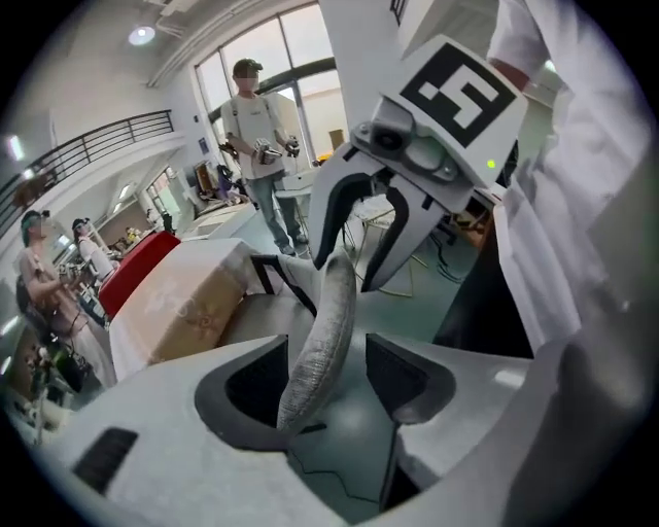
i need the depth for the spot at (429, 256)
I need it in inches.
46.3
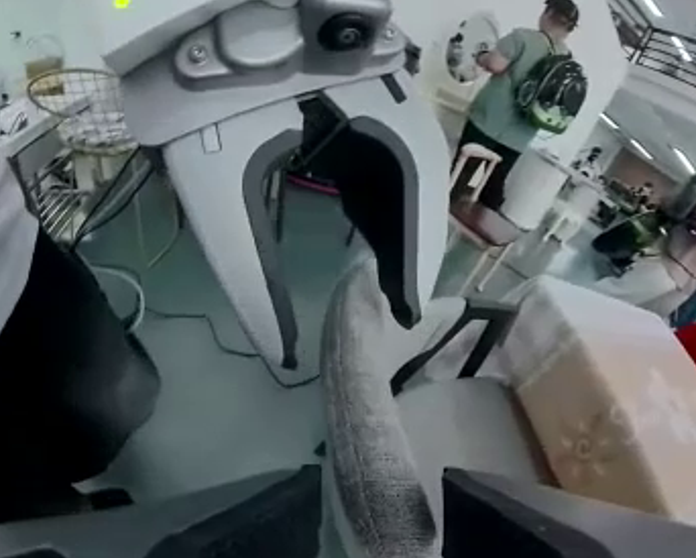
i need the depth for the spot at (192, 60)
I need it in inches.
4.0
